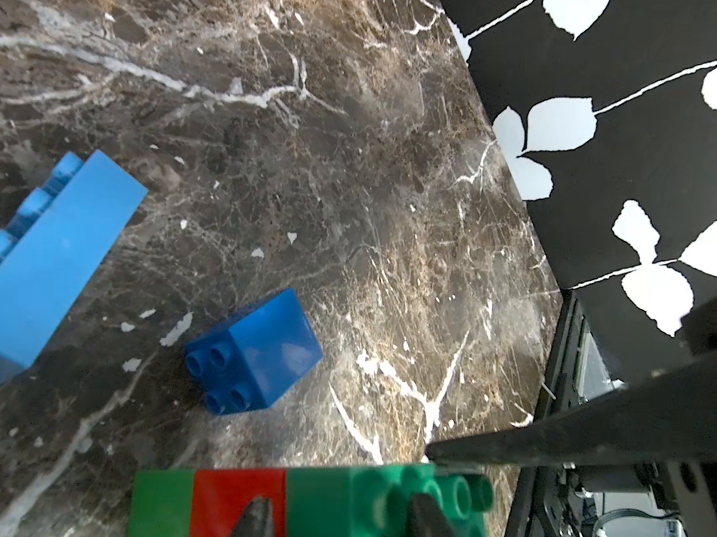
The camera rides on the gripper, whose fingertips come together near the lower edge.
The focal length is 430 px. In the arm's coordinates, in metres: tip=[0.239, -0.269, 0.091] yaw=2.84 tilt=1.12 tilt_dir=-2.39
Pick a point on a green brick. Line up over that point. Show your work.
Green brick: at (158, 536)
Spot straight below the gripper: (331, 514)
Error right in the image ~ -0.006 m
Error up in the image ~ -0.008 m
Image right, in the arm's axes = (cos(yaw), sin(yaw)) = (cos(2.84), sin(2.84)) = (-0.955, 0.297)
Image up, in the arm's axes = (-sin(yaw), cos(yaw)) = (-0.297, -0.955)
Move = error right * image right + error up * image up = -0.006 * (-0.955, 0.297) + (-0.008) * (-0.297, -0.955) = (0.008, 0.006) m
Goal = tip + move = (0.239, -0.269) + (0.008, 0.006) = (0.247, -0.263) m
Length of the move = sqrt(0.008**2 + 0.006**2) = 0.010 m
Lined up already (within 0.02 m)? 0.010 < 0.02, so yes
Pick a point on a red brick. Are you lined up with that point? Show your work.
Red brick: at (232, 489)
Spot straight below the gripper: (331, 514)
Error right in the image ~ -0.006 m
Error up in the image ~ 0.005 m
Image right, in the arm's axes = (cos(yaw), sin(yaw)) = (cos(2.84), sin(2.84)) = (-0.955, 0.297)
Image up, in the arm's axes = (-sin(yaw), cos(yaw)) = (-0.297, -0.955)
Move = error right * image right + error up * image up = -0.006 * (-0.955, 0.297) + 0.005 * (-0.297, -0.955) = (0.004, -0.007) m
Goal = tip + move = (0.239, -0.269) + (0.004, -0.007) = (0.243, -0.276) m
Length of the move = sqrt(0.004**2 + (-0.007)**2) = 0.008 m
Lined up (within 0.02 m)? 0.008 < 0.02, so yes
